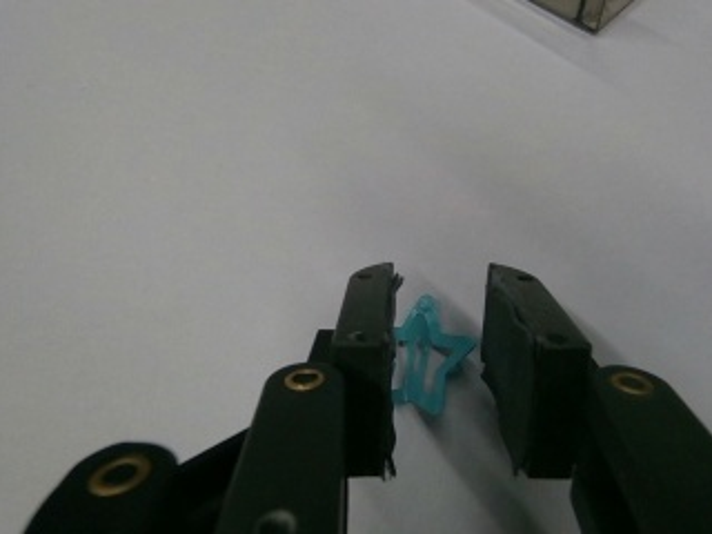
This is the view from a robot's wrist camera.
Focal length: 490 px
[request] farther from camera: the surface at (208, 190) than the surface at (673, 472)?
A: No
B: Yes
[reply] B: Yes
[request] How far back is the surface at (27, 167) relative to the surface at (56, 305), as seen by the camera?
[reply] 27 millimeters.
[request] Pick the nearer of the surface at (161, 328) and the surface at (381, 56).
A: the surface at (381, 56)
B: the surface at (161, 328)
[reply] B: the surface at (161, 328)
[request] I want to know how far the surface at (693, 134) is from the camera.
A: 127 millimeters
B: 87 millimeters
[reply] A: 127 millimeters
